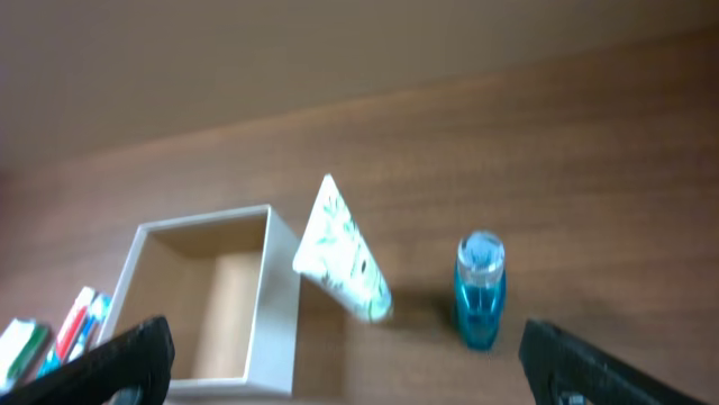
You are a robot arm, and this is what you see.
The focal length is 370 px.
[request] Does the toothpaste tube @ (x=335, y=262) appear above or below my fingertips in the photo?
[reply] above
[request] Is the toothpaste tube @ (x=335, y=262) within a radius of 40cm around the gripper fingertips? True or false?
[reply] true
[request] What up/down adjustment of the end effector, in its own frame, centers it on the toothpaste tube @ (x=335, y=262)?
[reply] down by 9.1cm
